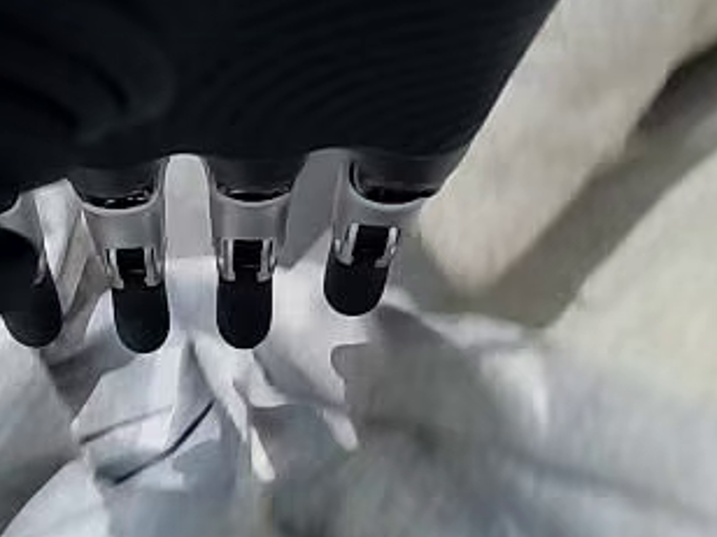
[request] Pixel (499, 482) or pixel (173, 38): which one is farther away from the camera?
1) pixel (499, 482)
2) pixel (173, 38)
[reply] 1
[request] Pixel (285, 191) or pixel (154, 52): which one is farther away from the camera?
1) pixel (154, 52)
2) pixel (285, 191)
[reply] 2
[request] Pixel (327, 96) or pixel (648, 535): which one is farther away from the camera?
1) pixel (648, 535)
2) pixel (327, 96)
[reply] 1
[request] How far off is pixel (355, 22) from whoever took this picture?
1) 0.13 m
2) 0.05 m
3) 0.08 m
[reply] 3
